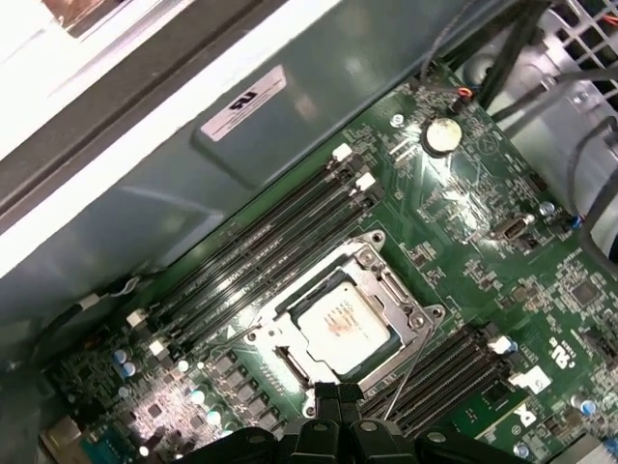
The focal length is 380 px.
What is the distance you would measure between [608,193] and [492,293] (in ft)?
0.252

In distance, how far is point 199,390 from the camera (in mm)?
220

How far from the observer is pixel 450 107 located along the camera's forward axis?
0.223m

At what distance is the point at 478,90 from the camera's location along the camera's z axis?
0.767ft

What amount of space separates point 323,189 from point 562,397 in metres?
0.183

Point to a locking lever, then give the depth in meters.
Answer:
[407, 374], 0.220 meters

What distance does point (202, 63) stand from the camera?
7.9cm

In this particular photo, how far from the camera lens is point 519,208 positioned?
8.72 inches

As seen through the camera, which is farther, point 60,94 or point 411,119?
point 60,94

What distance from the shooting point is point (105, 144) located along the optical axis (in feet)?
0.258

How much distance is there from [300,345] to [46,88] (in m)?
0.237

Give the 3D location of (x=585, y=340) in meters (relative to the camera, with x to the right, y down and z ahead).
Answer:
(0.160, 0.060, 0.219)

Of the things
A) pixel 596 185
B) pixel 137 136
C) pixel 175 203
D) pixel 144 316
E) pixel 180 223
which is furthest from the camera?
pixel 596 185

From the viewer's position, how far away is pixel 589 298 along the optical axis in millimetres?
219

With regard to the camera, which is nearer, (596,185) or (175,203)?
(175,203)

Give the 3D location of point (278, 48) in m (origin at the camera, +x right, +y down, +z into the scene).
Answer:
(-0.006, -0.039, 0.079)

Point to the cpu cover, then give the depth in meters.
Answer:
[394,287], 0.217 meters

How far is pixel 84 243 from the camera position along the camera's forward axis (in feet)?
0.429

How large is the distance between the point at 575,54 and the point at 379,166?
134 millimetres
